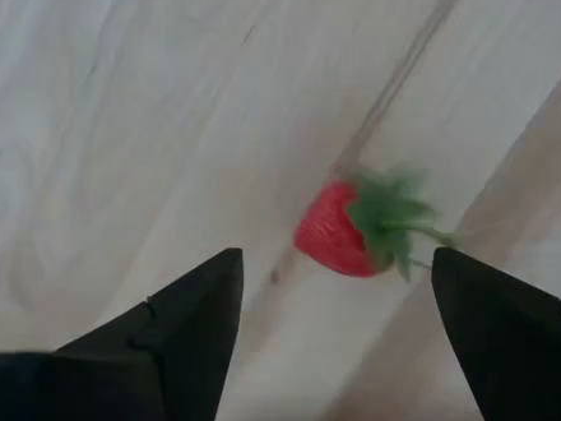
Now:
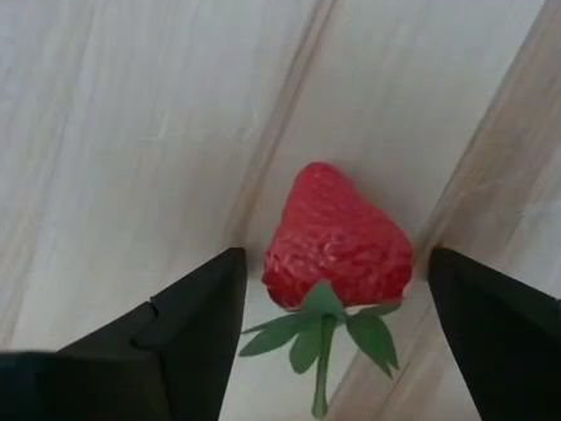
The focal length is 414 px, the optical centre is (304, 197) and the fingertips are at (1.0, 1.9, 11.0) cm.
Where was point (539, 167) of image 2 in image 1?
[528, 218]
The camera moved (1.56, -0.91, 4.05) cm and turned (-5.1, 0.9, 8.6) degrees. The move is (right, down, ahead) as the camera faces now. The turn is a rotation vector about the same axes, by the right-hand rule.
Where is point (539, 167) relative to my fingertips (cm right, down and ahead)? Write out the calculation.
In image 1: (528, 218)
Lens distortion: small
Without the rotation = (528, 218) rotated by (5.1, -0.9, -8.6) degrees = (518, 148)
Shift in x = 518 - 539 = -21 px
Pixels from centre = 518 - 304 = 214 px
Depth = (focal length * move right - pixels from centre * move ahead) / shift = (414 * 1.56 - 214 * 4.05) / (-21) = (645.84 - 866.7) / (-21) = -220.86 / (-21) = 10.5 cm
Right of the camera = (x - centre x) * depth / focal length = (539 - 304) * 10.5 / 414 = 6.0 cm
Down from the camera = (y - centre y) * depth / focal length = (167 - 197) * 10.5 / 414 = -0.8 cm
Offset = (right, down, depth) - fingertips = (6.0, -0.8, 10.5) - (1.0, 1.9, 11.0) = (5.0, -2.7, -0.5) cm
Between the fingers? no
